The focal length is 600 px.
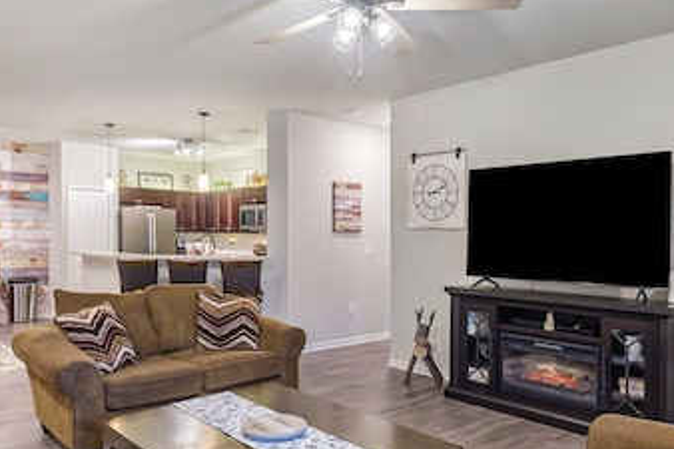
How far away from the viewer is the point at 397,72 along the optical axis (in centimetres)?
480

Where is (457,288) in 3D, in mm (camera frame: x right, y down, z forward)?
(939, 503, 4664)

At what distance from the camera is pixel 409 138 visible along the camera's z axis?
5582mm

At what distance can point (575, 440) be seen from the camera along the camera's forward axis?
12.1 feet

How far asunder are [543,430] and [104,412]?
8.88 ft

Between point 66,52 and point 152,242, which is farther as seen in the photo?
point 152,242

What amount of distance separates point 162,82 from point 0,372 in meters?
2.91

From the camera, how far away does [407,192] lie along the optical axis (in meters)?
5.57

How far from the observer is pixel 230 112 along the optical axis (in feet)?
20.9

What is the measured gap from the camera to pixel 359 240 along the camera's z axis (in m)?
6.88

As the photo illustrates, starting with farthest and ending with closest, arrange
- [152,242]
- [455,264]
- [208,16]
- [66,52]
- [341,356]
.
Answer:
[152,242]
[341,356]
[455,264]
[66,52]
[208,16]

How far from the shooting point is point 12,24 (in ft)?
12.3

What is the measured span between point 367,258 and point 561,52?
3.35 metres

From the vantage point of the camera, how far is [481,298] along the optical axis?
444 centimetres

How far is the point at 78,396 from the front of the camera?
3.14m

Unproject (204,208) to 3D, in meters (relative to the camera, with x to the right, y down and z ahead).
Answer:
(-2.16, -0.25, 9.74)

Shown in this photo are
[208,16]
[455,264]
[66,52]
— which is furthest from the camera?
[455,264]

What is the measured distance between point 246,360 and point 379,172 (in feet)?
12.1

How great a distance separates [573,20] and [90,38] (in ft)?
10.1

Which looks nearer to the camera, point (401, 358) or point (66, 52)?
point (66, 52)

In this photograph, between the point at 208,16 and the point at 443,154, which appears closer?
the point at 208,16

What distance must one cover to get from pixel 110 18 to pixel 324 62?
1.52 m

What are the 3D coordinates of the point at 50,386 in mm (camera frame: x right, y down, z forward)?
(-1589, 900, 3284)
